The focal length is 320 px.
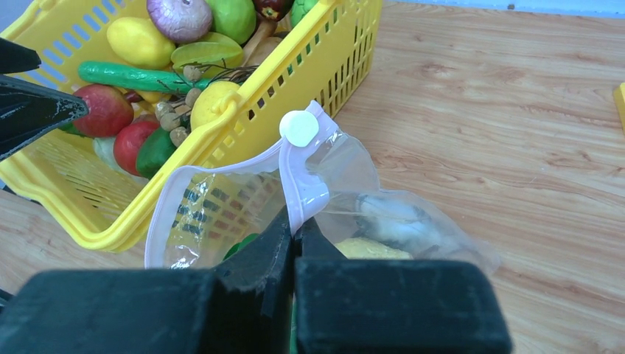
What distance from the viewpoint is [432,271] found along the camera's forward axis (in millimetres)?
33

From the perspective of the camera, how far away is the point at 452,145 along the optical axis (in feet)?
1.527

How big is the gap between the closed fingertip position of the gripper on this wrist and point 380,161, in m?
0.346

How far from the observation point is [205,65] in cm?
41.7

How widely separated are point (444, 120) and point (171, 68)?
0.409 meters

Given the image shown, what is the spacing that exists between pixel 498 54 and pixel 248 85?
457mm

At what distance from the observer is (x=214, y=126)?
0.248 meters

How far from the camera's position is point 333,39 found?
35.5cm

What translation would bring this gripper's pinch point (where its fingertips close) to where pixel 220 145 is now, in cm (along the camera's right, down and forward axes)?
(-7.1, -4.4, 12.7)

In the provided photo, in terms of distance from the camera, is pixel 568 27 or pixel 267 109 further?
pixel 568 27

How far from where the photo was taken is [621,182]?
40.4cm

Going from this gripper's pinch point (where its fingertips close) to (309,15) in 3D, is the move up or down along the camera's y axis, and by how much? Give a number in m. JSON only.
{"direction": "up", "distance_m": 0.166}

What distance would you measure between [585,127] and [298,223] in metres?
0.515

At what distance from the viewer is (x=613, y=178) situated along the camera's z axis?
408mm

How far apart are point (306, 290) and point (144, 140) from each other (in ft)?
1.437

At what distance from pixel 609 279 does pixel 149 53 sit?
62.5cm

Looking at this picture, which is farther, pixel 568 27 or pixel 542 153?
pixel 568 27

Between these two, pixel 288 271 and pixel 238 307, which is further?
pixel 288 271

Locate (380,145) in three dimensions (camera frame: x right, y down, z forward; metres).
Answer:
(0.109, -0.045, 0.485)

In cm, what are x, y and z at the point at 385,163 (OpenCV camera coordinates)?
(11.3, -1.8, 47.2)

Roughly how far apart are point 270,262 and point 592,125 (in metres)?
0.550

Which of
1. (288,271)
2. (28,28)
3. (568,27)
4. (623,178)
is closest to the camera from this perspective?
(288,271)

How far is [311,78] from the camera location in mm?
357

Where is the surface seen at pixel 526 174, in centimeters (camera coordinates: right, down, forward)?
(29.8, -0.1, 42.9)

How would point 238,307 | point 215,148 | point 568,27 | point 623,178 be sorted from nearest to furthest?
point 238,307 < point 215,148 < point 623,178 < point 568,27

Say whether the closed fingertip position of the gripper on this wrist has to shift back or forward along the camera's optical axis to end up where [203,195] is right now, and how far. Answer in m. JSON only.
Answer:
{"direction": "forward", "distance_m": 0.080}

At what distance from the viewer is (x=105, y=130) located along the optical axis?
1.370 ft
